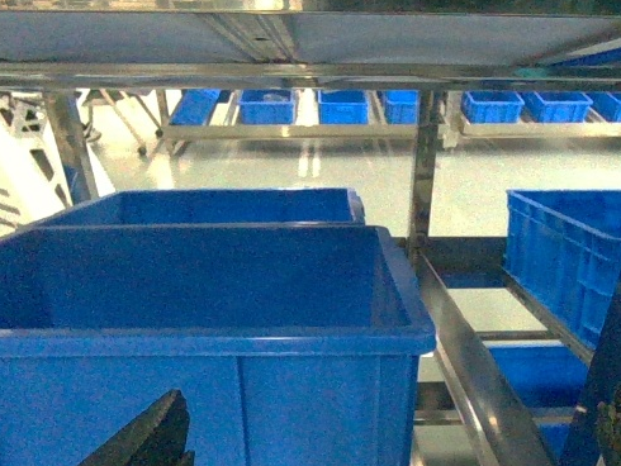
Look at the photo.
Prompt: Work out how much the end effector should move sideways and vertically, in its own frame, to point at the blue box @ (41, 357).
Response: 22.3 cm to the left, then 15.3 cm down

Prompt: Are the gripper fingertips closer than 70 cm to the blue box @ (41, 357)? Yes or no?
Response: Yes

